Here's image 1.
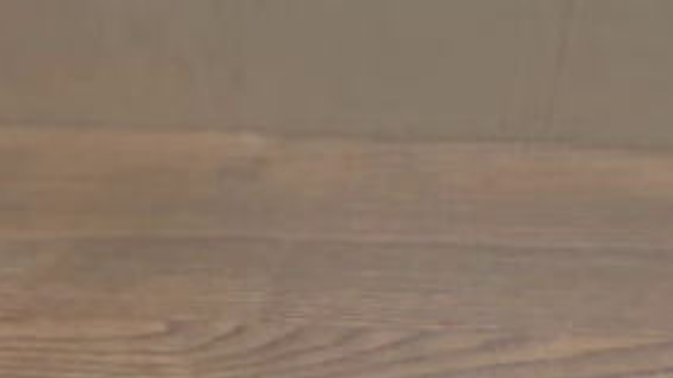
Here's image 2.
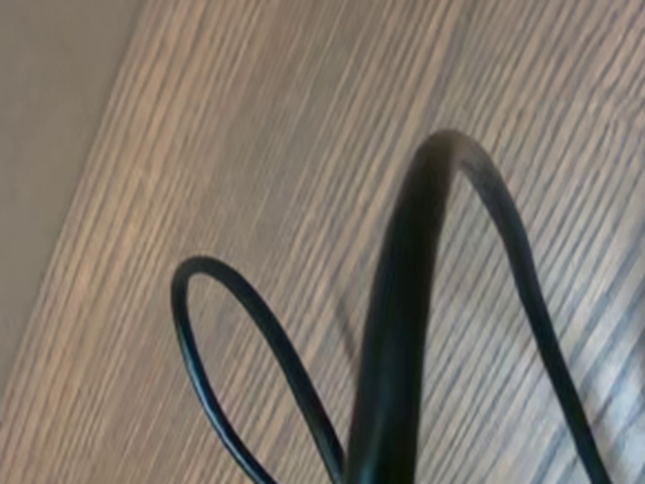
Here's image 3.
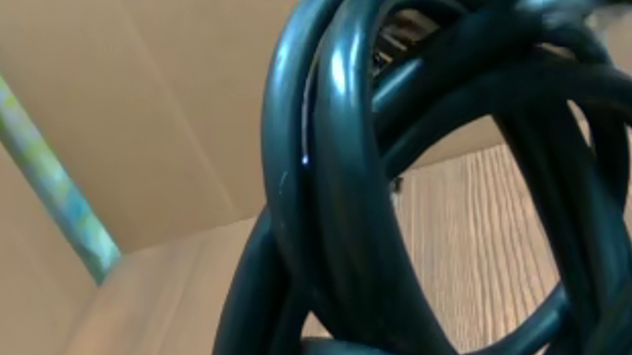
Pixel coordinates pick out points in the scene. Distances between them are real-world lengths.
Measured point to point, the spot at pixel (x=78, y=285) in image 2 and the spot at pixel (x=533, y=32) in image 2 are 23.7 centimetres apart.
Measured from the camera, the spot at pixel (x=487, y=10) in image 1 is 58.5 centimetres away.
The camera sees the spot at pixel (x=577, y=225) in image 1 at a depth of 50.6 centimetres.
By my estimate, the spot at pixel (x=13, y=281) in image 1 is 43.1 centimetres from the camera.
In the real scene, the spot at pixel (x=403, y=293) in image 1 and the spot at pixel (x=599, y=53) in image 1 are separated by 28.2 centimetres, point to point.
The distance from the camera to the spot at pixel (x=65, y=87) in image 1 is 61.9 centimetres.
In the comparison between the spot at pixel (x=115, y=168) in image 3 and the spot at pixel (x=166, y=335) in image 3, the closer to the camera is the spot at pixel (x=166, y=335) in image 3.
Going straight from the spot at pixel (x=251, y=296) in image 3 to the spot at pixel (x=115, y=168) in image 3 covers 88.9 centimetres.
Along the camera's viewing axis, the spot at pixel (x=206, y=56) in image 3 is 81.9 centimetres out.
